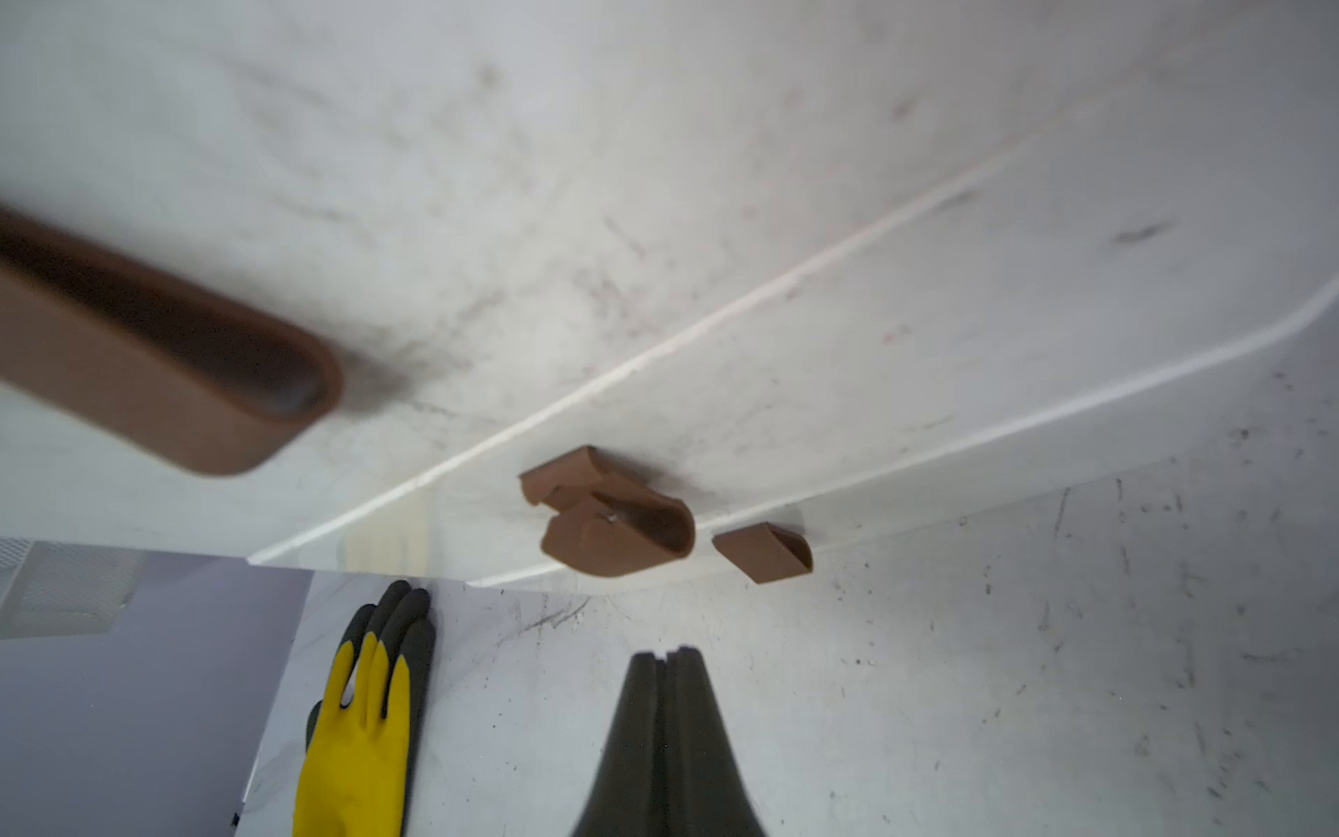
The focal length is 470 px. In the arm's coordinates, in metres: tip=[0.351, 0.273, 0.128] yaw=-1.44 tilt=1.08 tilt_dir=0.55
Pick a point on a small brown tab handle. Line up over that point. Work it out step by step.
Small brown tab handle: pixel (621, 527)
Going straight down, the gripper lands at: (845, 674)
Offset right in the picture: about -0.012 m
Offset up in the picture: about 0.030 m
Picture right, in the arm's axes = (cos(yaw), sin(yaw)) = (cos(-1.44), sin(-1.44)) = (0.130, -0.991)
Picture up, in the arm's axes = (-sin(yaw), cos(yaw)) = (0.991, 0.130)
Move = offset right * picture right + offset up * picture up = -0.012 * (0.130, -0.991) + 0.030 * (0.991, 0.130) = (0.028, 0.016) m
Goal = tip + move = (0.351, 0.273) + (0.028, 0.016) = (0.379, 0.289) m
Distance to move = sqrt(0.028^2 + 0.016^2) = 0.032 m
Already lined up (within 0.02 m)? 0.032 >= 0.02, so no
